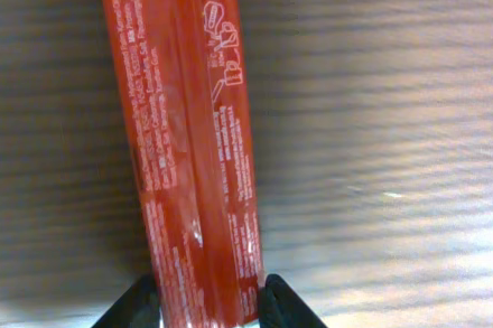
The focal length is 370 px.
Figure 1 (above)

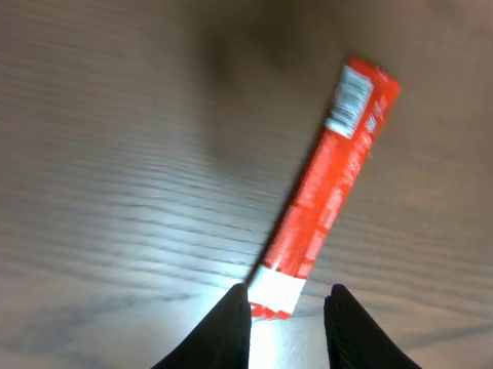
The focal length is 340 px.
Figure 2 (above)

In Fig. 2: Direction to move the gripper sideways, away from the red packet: left.
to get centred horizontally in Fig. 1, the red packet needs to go right.
